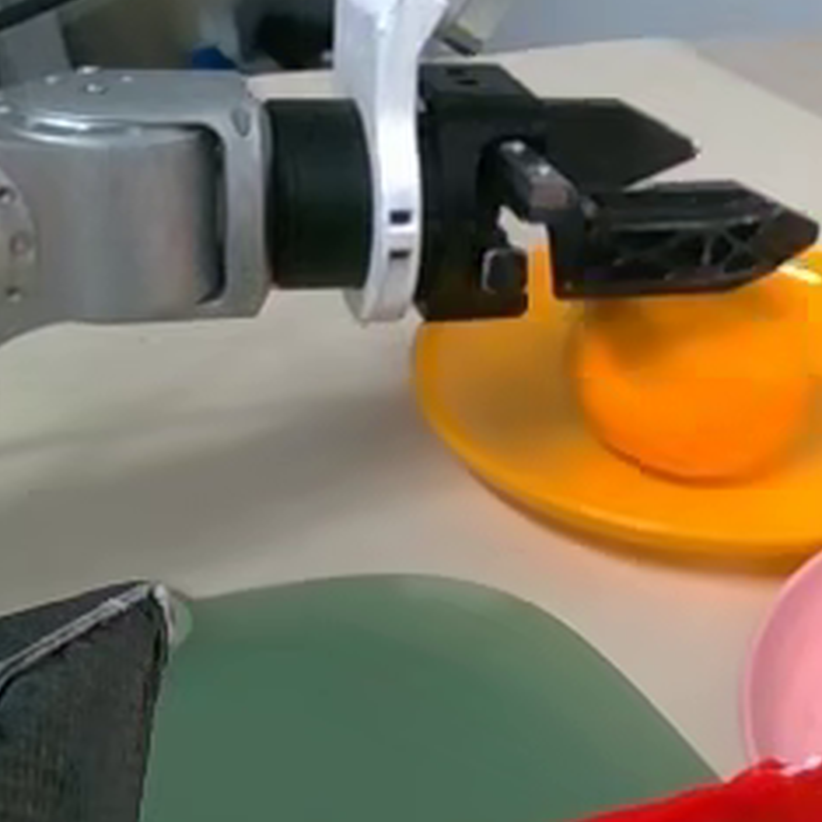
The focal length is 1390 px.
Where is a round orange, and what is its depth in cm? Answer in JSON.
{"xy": [697, 390], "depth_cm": 39.0}
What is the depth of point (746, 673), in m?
0.313
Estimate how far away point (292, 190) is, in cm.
33.9
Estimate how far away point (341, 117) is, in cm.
34.6
